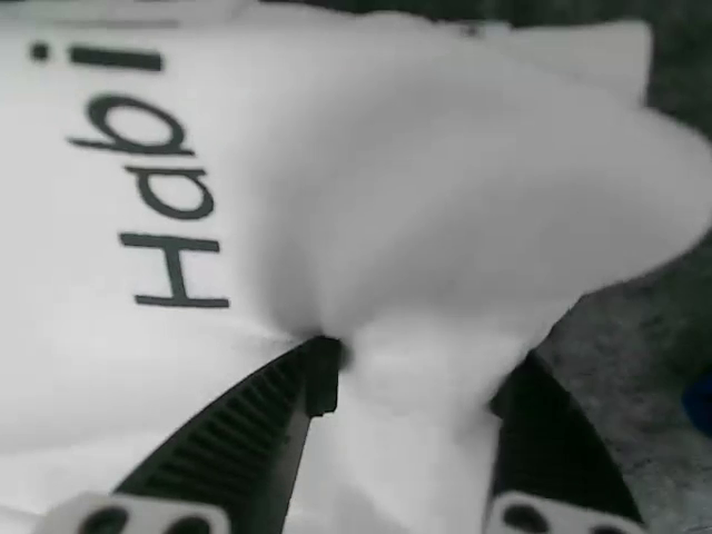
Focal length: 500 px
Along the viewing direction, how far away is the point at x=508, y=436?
9.2 centimeters.
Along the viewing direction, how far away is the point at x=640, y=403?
13.1 centimeters.
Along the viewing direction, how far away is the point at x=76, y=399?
13.8 centimeters.
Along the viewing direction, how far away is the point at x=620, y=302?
11.1 centimeters.
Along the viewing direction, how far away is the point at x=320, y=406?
12.0 centimeters.
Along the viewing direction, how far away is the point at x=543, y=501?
7.6 centimeters.
